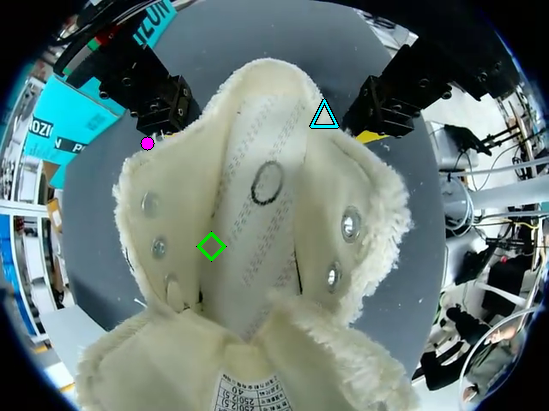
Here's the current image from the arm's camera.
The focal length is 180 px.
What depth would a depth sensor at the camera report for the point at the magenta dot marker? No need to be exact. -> 159mm
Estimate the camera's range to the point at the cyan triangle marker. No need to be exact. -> 80mm
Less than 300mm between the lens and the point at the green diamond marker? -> yep
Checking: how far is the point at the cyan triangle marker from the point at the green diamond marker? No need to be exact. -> 120mm
